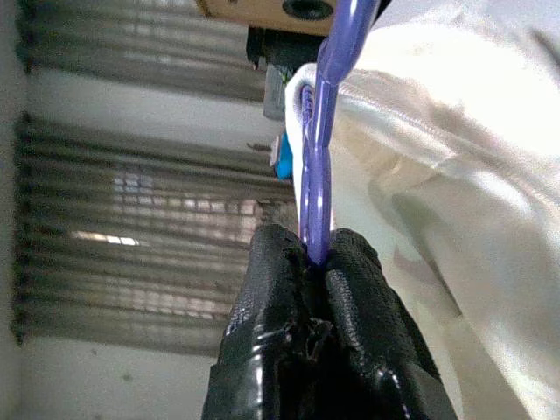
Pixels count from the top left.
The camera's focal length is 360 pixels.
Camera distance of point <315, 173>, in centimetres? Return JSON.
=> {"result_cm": 7.7}
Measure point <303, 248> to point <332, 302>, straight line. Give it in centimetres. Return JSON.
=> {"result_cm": 1.7}
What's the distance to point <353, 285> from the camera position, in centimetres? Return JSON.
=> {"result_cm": 6.8}
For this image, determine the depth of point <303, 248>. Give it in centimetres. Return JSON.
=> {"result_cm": 8.1}
